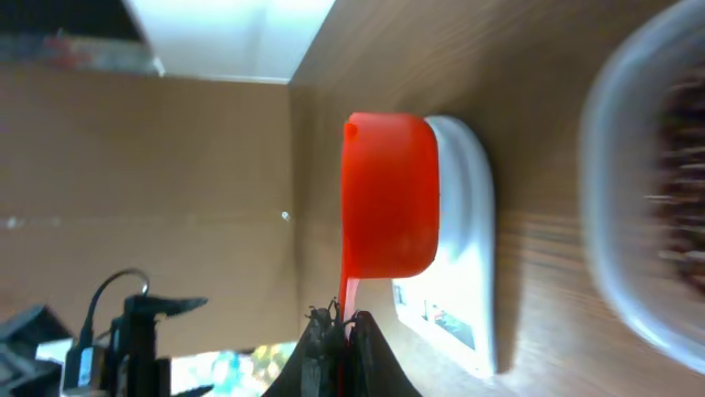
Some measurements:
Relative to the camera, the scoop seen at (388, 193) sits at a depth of 99 millimeters.
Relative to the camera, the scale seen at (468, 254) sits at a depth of 288 millimeters.
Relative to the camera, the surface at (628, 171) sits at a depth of 135 millimeters.
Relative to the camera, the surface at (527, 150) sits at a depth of 259 millimeters.
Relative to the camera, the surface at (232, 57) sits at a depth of 931 millimeters.
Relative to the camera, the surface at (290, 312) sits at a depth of 1127 millimeters.
